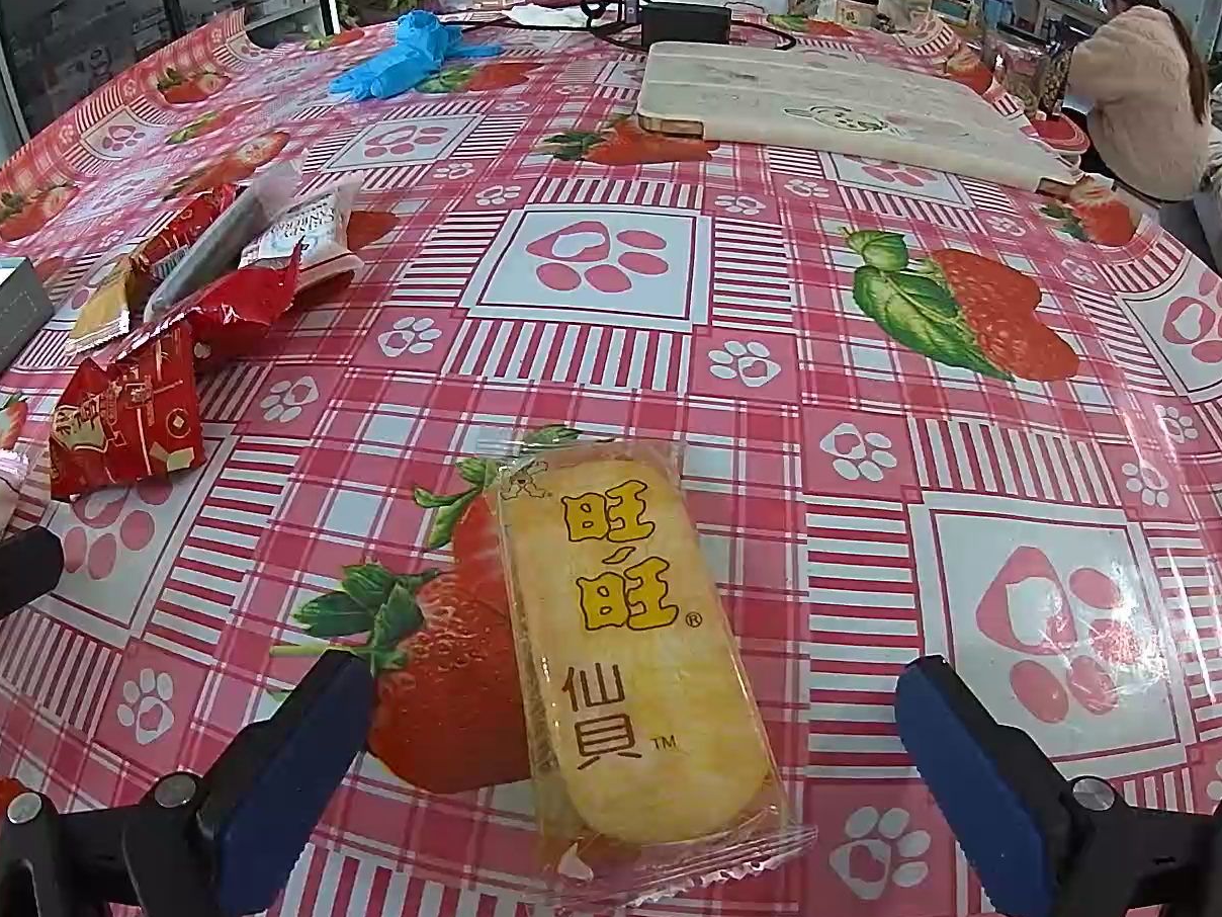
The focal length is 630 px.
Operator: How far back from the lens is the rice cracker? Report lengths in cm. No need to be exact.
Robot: Around 10 centimeters.
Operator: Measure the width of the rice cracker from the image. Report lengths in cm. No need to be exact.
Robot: Around 4 centimeters.
